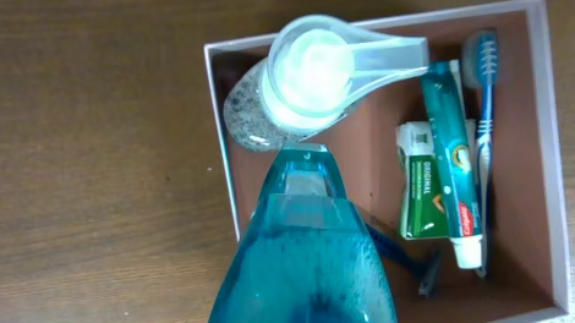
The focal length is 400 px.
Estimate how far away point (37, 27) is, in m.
0.288
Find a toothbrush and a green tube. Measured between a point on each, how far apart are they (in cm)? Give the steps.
Toothbrush: pixel (481, 47), depth ≈ 26.3 cm
Green tube: pixel (441, 88), depth ≈ 27.4 cm
Offset across the image ≈ 3.4 cm
Depth offset = 27.4 - 26.3 = 1.1 cm
Distance = √(offset across the image² + depth offset²) = √(3.4² + 1.1²) = 3.6 cm
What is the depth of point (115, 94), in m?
0.296
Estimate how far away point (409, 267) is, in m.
0.322
